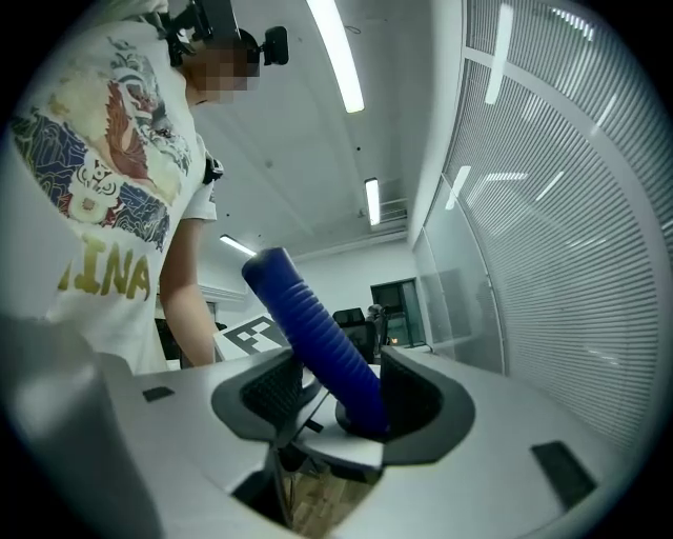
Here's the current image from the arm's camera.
I'd like the distance from the camera to pixel (390, 151). (Unit: m) Roughly is fine.
Its depth is about 2.5 m.
Tell me how far into the scene pixel (450, 173) sits, measured from the camera. (Unit: m) Roughly is fine.
About 1.3 m.
Need to know the nearer one: pixel (261, 152) or pixel (383, 219).
Pixel (261, 152) is the nearer one.
What depth does the camera see pixel (264, 134) at, in m? Roughly is fine.
I'd say 1.8 m.
